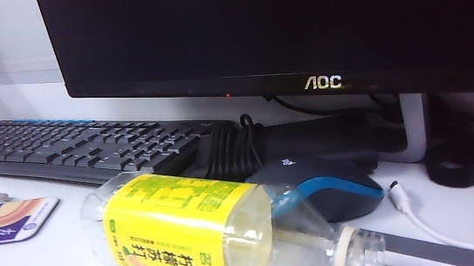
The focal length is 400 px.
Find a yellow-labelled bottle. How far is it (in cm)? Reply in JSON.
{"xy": [249, 243], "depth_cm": 19.5}
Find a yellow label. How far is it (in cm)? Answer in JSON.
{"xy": [163, 221], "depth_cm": 21.5}
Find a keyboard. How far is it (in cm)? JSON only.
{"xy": [79, 151], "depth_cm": 41.9}
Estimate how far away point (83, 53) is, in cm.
36.7
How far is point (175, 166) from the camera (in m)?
0.35
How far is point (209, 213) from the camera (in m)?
0.20
